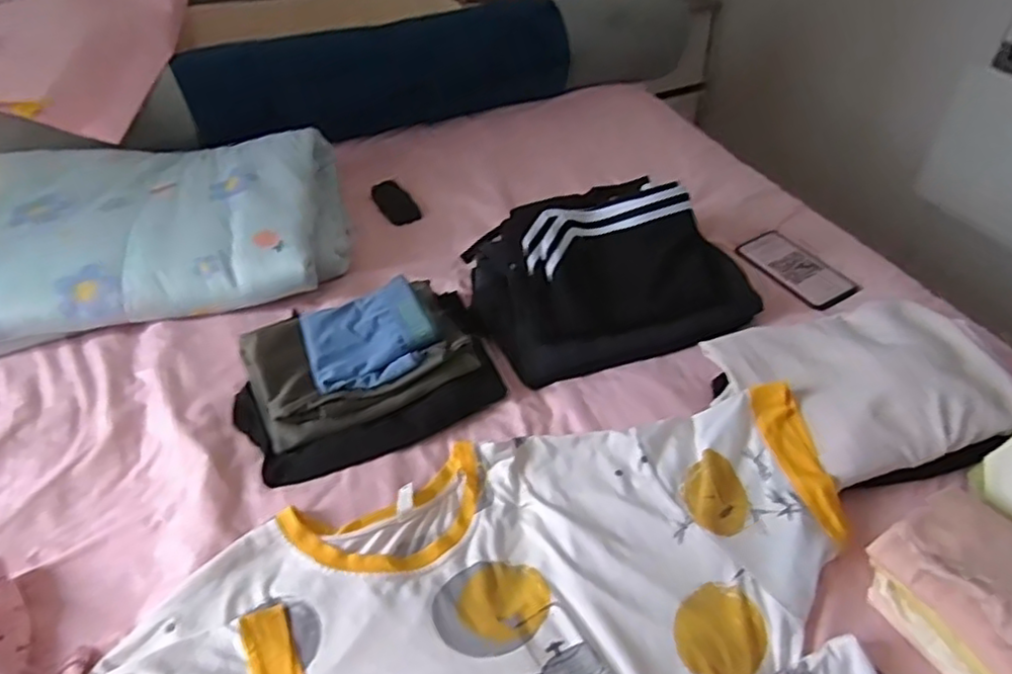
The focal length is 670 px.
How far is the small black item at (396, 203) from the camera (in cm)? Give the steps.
Endpoints: (381, 182), (410, 224)
True size ≈ 8.3 cm
Apparent size = √((410 − 381)² + (224 − 182)²) = 51 px
Distance = focal length × true size ÷ apparent size = 670 × 8.3 ÷ 51 = 109.0 cm
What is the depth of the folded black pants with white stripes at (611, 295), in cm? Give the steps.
Endpoints: (473, 320), (727, 252)
True size ≈ 33.2 cm
Apparent size = √((727 − 473)² + (320 − 252)²) = 263 px
Distance = focal length × true size ÷ apparent size = 670 × 33.2 ÷ 263 = 84.6 cm
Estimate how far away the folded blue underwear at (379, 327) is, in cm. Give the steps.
Endpoints: (309, 364), (434, 313)
True size ≈ 15.4 cm
Apparent size = √((434 − 309)² + (364 − 313)²) = 135 px
Distance = focal length × true size ÷ apparent size = 670 × 15.4 ÷ 135 = 76.4 cm
